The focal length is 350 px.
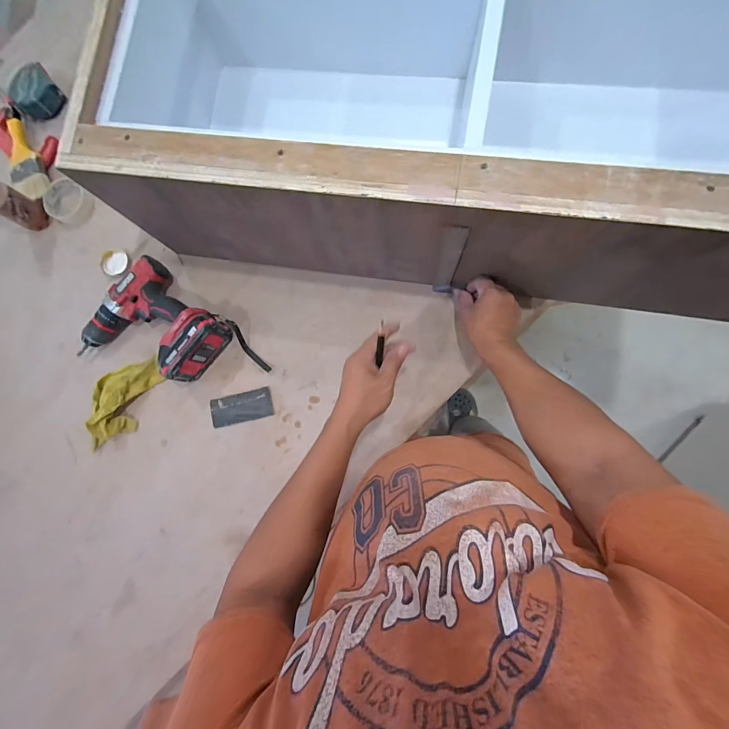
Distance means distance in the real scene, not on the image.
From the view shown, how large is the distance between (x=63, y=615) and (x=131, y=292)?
0.630 metres

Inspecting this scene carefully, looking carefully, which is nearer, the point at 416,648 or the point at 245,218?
the point at 416,648

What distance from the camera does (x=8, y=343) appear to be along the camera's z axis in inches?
25.97

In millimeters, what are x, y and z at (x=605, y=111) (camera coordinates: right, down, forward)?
(399, -418, 591)

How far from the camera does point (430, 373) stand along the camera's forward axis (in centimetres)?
58.2

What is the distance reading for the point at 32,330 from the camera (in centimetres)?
67.0

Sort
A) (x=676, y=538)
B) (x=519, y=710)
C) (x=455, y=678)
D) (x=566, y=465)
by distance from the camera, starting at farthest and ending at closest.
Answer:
(x=566, y=465)
(x=676, y=538)
(x=455, y=678)
(x=519, y=710)

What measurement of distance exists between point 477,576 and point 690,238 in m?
0.398

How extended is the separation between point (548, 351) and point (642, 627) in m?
1.300

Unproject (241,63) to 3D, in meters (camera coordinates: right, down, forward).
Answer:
(-0.240, -0.586, 0.683)

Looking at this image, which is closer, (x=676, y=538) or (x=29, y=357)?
(x=676, y=538)

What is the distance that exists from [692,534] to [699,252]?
1.027 ft

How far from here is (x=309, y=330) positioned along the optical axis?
61.3 centimetres

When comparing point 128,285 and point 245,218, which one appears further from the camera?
point 128,285

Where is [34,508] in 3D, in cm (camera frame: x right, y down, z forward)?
(-61.7, 27.0, 63.0)

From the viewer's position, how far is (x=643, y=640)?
6.85 inches

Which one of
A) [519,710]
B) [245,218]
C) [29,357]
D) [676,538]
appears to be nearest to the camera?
[519,710]

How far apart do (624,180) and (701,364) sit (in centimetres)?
128.6

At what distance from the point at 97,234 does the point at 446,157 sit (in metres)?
0.699

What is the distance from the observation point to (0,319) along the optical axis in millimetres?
661

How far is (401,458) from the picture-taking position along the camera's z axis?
415 mm

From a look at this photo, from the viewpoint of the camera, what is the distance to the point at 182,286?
2.137 feet

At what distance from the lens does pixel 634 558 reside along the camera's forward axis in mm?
249
